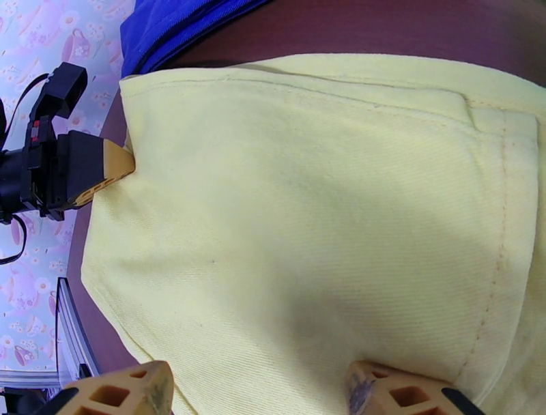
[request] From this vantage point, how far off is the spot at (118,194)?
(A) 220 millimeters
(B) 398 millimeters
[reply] A
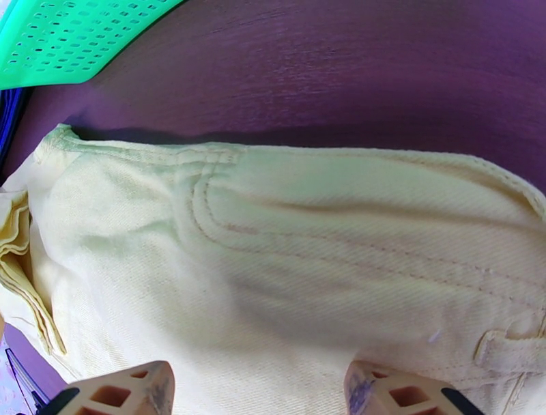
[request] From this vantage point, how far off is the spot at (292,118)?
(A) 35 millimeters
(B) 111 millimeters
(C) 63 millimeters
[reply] B
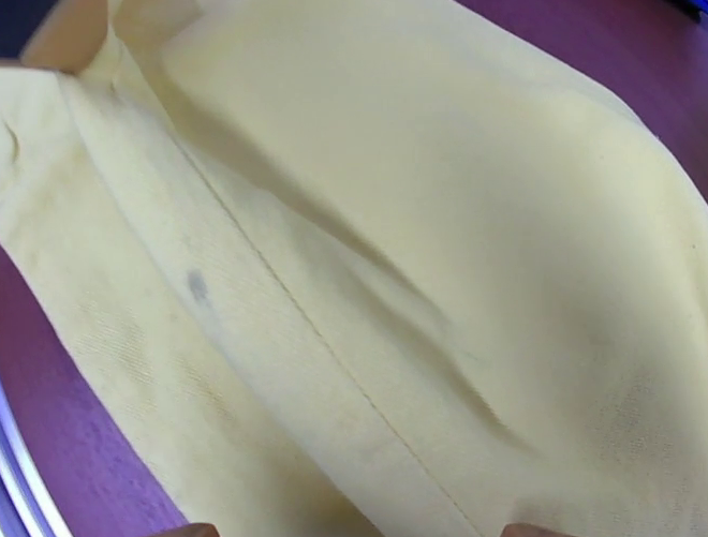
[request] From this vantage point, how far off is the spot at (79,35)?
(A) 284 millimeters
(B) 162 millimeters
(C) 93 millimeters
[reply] C
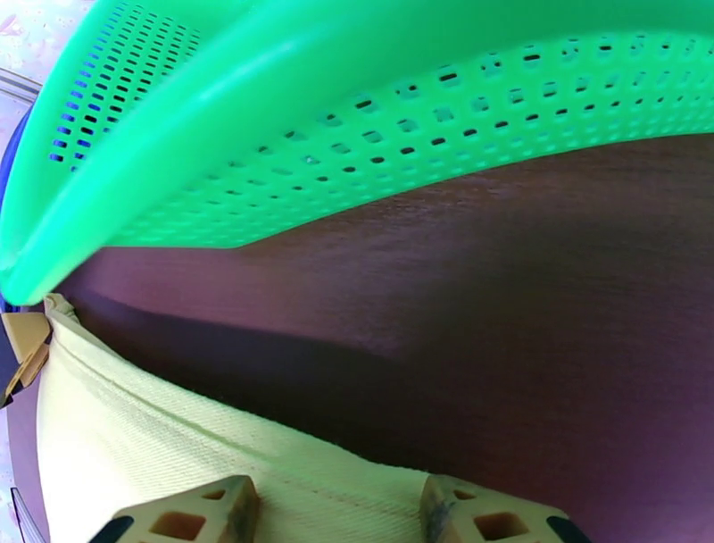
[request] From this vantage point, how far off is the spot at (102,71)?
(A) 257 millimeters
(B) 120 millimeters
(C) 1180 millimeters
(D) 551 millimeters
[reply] B
